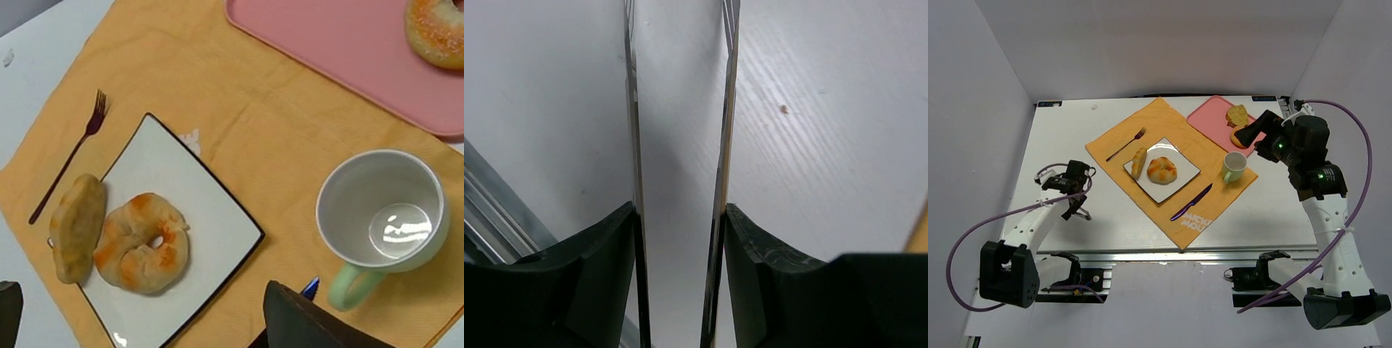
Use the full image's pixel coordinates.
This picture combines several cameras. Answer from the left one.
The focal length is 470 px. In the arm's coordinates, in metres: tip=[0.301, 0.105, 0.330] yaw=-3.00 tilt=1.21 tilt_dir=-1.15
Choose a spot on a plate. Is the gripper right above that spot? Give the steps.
Plate: at (162, 161)
Spot straight below the gripper: (374, 330)
Error right in the picture ≈ -0.208 m
Error up in the picture ≈ 0.193 m
Picture right, in the arm's axes = (cos(yaw), sin(yaw)) = (cos(-3.00), sin(-3.00)) = (-0.990, -0.141)
Picture up, in the arm's axes = (-sin(yaw), cos(yaw)) = (0.141, -0.990)
Move = error right × picture right + error up × picture up = -0.208 × (-0.990, -0.141) + 0.193 × (0.141, -0.990) = (0.233, -0.162) m
Goal = tip + move = (0.301, 0.105) + (0.233, -0.162) = (0.534, -0.057) m
Distance to move = √(0.233² + (-0.162)²) = 0.284 m
Lined up (within 0.02 m)? 0.284 ≥ 0.02, so no
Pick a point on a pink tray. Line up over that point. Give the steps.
Pink tray: at (319, 17)
Spot straight below the gripper: (374, 330)
Error right in the picture ≈ -0.022 m
Error up in the picture ≈ 0.307 m
Picture right, in the arm's axes = (cos(yaw), sin(yaw)) = (cos(-3.00), sin(-3.00)) = (-0.990, -0.141)
Picture up, in the arm's axes = (-sin(yaw), cos(yaw)) = (0.141, -0.990)
Move = error right × picture right + error up × picture up = -0.022 × (-0.990, -0.141) + 0.307 × (0.141, -0.990) = (0.065, -0.301) m
Goal = tip + move = (0.301, 0.105) + (0.065, -0.301) = (0.366, -0.196) m
Distance to move = √(0.065² + (-0.301)²) = 0.308 m
Already lined up (within 0.02 m)? 0.308 ≥ 0.02, so no
